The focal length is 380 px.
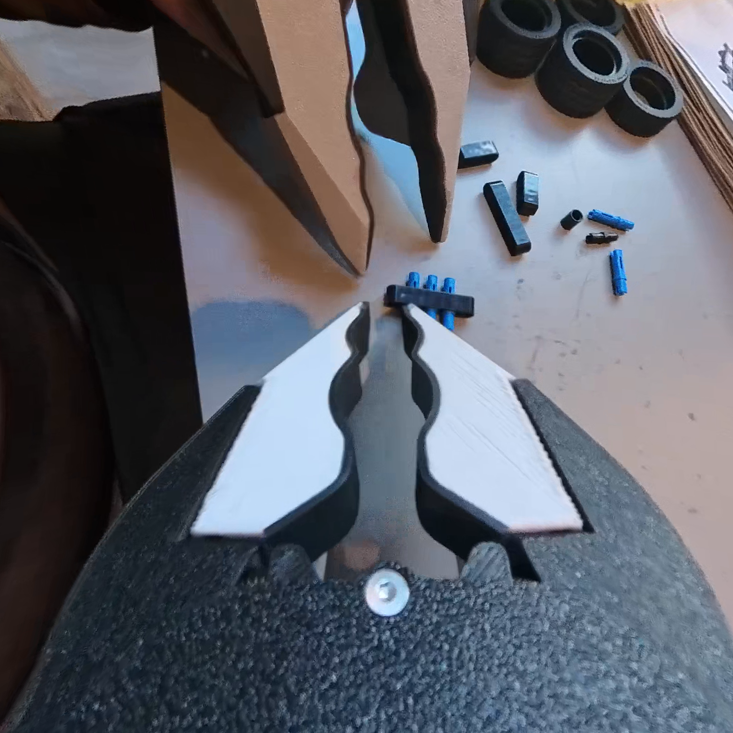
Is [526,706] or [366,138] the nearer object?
[526,706]

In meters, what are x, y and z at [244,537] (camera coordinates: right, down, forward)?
(-0.020, 0.028, 0.065)

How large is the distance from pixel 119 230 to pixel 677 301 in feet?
1.06

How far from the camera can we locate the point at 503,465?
7.4 centimetres

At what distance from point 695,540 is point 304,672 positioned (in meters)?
0.19

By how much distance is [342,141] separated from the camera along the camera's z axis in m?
0.12

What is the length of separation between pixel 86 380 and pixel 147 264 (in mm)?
79

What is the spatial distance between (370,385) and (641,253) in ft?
0.54

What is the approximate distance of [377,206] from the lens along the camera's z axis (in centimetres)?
17.3

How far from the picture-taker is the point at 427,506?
2.99 inches

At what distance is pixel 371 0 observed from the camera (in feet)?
0.40

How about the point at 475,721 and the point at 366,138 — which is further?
the point at 366,138

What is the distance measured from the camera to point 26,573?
157 mm

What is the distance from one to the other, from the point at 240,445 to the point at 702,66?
331 millimetres

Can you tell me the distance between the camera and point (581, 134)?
203 millimetres

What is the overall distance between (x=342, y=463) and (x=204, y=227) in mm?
128

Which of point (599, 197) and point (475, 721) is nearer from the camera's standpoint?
point (475, 721)

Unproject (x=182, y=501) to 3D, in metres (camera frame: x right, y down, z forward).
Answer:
(-0.032, 0.023, 0.071)

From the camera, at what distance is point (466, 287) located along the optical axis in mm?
171

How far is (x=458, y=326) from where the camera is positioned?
0.17 meters

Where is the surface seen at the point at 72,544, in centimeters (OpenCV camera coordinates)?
(-12.5, 7.5, 17.8)
